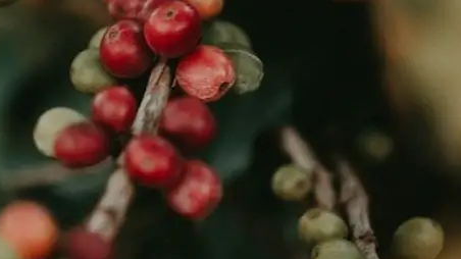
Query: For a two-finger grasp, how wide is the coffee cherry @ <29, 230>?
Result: 0.015 m
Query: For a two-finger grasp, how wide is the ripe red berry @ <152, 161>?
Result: 0.015 m
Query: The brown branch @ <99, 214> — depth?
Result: 0.386 m
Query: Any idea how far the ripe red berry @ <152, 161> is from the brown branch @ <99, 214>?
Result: 0.018 m
